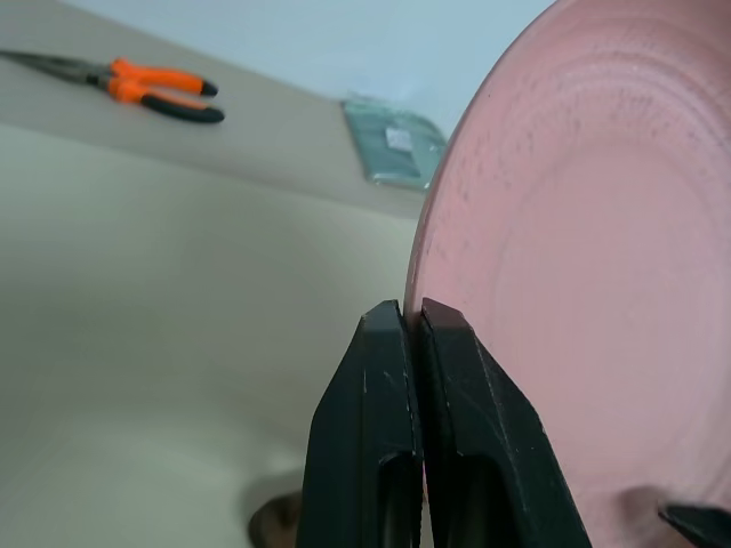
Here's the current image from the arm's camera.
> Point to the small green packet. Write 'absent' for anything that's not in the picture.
<393, 143>
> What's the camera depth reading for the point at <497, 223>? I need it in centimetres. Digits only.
12.5
